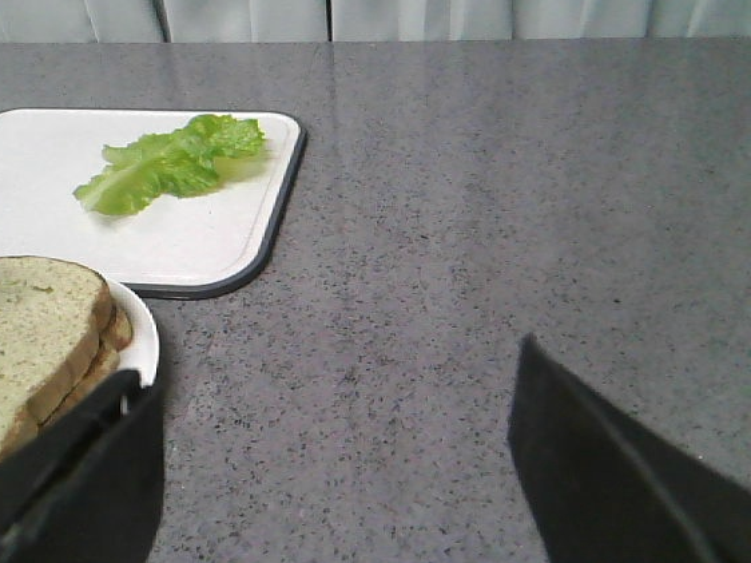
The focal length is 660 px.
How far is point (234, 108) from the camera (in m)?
0.633
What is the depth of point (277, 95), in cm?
65.0
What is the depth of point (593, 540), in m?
0.085
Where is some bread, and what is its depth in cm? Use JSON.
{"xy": [7, 345], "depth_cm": 34.1}
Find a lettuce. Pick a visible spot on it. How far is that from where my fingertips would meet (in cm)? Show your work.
Where the fingertips would meet: at (336, 411), depth ≈ 11.7 cm
Lettuce: at (173, 162), depth ≈ 51.5 cm
Ahead = object depth − fingertip depth = 51.5 − 11.7 = 39.8 cm
Right of the fingertips ≈ -11.7 cm
Down from the fingertips ≈ -8.5 cm
Distance = √(ahead² + right² + down²) = √(39.8² + (-11.7)² + (-8.5)²) = 42.3 cm
